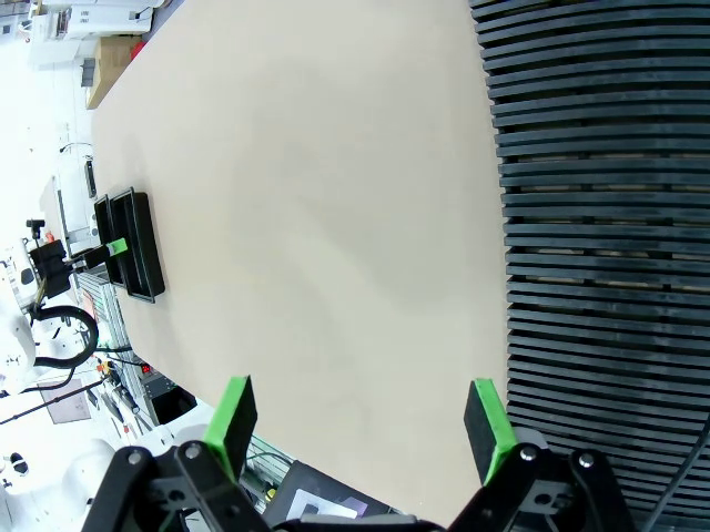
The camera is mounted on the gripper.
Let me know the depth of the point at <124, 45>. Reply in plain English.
Estimated at 2.14 m.
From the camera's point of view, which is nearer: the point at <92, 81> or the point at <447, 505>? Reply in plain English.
The point at <447, 505> is nearer the lens.
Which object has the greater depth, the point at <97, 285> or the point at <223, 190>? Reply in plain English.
The point at <97, 285> is further away.
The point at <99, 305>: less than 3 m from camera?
yes
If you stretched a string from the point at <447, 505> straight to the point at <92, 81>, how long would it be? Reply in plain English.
3.23 m or so.
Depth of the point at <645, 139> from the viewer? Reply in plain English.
Maybe 0.14 m.
